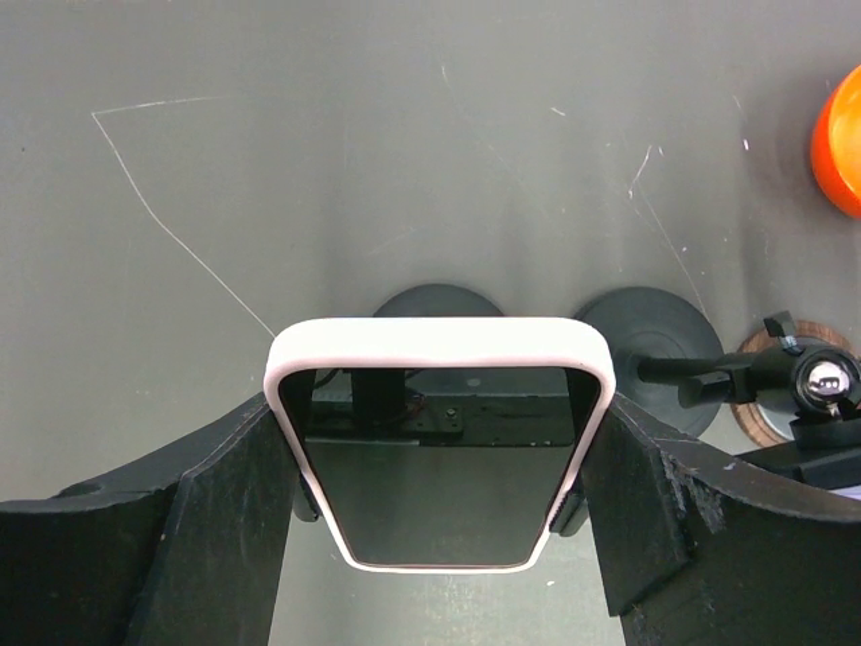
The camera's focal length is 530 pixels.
**Q: how far are the fingertips from the phone? A rough figure will do. Write numbers in words.**
Three centimetres

